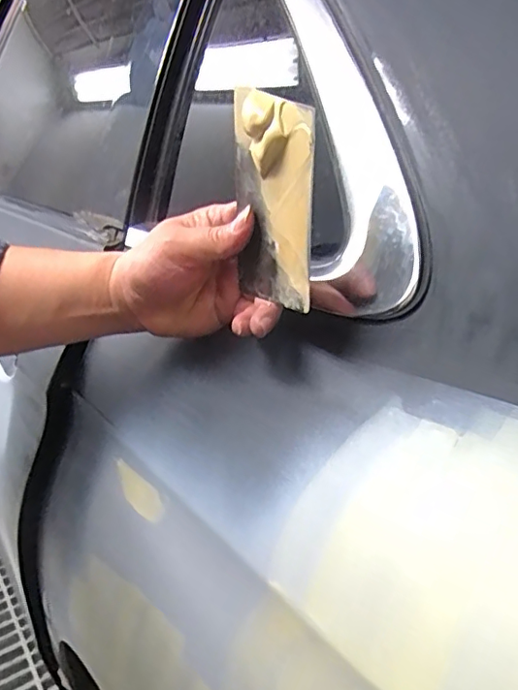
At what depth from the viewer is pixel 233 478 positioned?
0.327 meters

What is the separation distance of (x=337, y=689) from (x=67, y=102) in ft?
7.376

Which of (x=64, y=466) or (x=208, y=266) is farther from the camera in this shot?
(x=64, y=466)

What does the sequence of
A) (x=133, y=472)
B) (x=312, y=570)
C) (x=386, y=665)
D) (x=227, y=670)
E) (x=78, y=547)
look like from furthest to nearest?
(x=78, y=547)
(x=133, y=472)
(x=227, y=670)
(x=312, y=570)
(x=386, y=665)

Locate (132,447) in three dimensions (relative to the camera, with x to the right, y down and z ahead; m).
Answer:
(-0.091, 0.074, 0.397)

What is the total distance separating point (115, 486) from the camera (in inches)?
16.46

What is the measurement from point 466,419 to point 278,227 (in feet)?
0.451

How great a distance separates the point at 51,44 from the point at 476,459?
245.7cm

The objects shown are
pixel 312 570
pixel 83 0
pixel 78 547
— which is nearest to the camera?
pixel 312 570

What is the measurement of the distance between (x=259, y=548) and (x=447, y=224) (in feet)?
0.649

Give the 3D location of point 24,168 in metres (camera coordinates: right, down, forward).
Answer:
(-0.893, -0.675, 2.101)

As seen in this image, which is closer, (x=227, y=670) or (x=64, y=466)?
(x=227, y=670)

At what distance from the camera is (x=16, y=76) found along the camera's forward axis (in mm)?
2136

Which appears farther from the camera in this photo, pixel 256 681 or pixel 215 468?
pixel 215 468

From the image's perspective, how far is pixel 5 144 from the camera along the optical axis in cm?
208.7

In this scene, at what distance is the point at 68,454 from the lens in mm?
476

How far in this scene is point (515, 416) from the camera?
0.809 ft

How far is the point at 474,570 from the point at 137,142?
6.633 ft

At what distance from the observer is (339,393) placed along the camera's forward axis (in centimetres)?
30.4

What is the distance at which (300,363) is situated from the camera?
0.329 m

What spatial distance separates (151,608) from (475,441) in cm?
24.8

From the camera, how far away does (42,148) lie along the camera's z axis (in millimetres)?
2108

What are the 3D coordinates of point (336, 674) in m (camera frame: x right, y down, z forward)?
(0.036, 0.153, 0.255)
